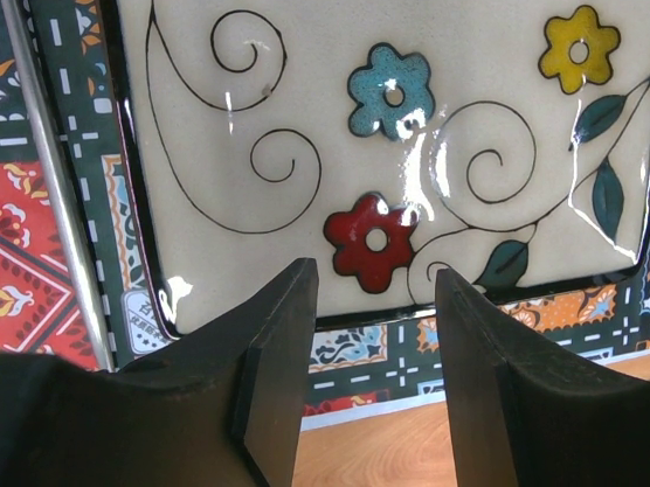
Does aligning the hand with the shiny silver utensil handle at <30, 83> involve moving right?
Answer:
nope
my fingertips and the plate at <389, 89>, less than 10 centimetres apart?
Answer:
yep
Robot, how far forward along the gripper's axis is the shiny silver utensil handle at <30, 83> from your fingertips? Roughly is fine. Say it as you would aloud.
Answer:
six centimetres
